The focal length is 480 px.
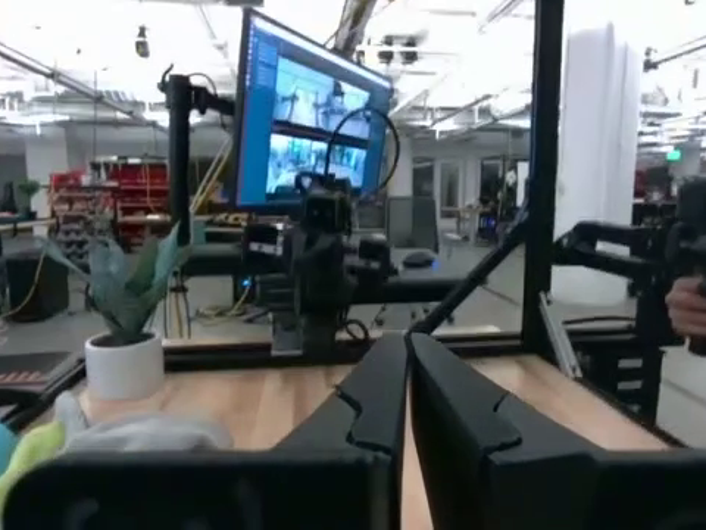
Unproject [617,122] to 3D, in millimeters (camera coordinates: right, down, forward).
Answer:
(1727, -928, 3064)

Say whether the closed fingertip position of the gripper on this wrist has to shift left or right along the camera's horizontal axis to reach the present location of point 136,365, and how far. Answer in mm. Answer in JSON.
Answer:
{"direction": "left", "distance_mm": 234}

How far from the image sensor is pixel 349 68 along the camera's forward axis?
37.27 inches

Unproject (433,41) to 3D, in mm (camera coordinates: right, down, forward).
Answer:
(690, -1913, 4076)

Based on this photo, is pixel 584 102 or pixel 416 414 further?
pixel 584 102

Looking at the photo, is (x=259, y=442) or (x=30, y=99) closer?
(x=259, y=442)

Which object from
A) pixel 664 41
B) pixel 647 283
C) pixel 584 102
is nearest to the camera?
pixel 647 283

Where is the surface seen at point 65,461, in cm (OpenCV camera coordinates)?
(-2.1, 1.5, 3.5)

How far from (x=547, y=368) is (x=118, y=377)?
487 mm

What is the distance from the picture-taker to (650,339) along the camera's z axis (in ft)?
1.968

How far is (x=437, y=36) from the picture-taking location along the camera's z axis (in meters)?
4.060

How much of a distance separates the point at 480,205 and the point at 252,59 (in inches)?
134.99

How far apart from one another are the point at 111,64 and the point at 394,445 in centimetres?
467.1

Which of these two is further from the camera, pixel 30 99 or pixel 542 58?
pixel 30 99

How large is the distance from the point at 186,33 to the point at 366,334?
4104 millimetres

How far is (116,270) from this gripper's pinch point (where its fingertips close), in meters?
0.467

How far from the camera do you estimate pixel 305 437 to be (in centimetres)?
6.1

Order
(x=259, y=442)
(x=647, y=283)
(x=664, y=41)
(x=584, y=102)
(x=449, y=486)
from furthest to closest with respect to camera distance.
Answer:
(x=664, y=41)
(x=584, y=102)
(x=647, y=283)
(x=259, y=442)
(x=449, y=486)

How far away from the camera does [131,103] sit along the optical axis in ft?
13.260

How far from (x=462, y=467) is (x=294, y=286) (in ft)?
1.711

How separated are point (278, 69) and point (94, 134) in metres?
3.915

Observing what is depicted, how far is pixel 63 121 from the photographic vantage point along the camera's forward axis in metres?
4.018

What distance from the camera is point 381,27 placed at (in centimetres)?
405.7

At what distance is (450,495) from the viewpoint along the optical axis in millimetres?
72

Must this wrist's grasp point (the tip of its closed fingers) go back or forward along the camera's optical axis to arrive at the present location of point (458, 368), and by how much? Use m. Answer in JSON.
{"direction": "back", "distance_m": 0.025}

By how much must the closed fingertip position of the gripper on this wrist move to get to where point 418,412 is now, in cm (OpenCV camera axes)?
(0.0, 0.8, -1.9)

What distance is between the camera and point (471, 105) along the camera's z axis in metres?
4.086
